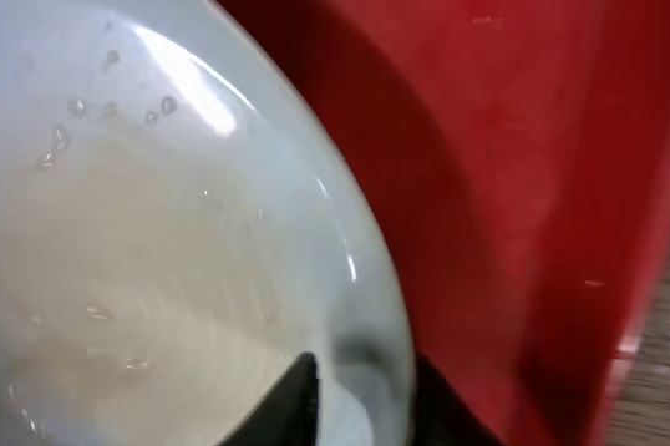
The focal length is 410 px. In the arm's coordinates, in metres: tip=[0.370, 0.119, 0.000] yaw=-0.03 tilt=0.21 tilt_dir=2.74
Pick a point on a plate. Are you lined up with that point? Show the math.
Plate: pixel (179, 260)
Where the gripper would land: (361, 371)
Gap right in the image ≈ -0.046 m
Gap up in the image ≈ 0.023 m
Image right, in the arm's axes = (cos(yaw), sin(yaw)) = (cos(-0.03), sin(-0.03)) = (1.000, -0.030)
Image up, in the arm's axes = (-sin(yaw), cos(yaw)) = (0.030, 1.000)
Move = gap right × image right + gap up × image up = -0.046 × (1.000, -0.030) + 0.023 × (0.030, 1.000) = (-0.045, 0.024) m
New position = tip + move = (0.370, 0.119) + (-0.045, 0.024) = (0.325, 0.143) m
Distance to move = √((-0.045)² + 0.024²) = 0.051 m
Lined up (within 0.02 m)? 0.051 ≥ 0.02, so no
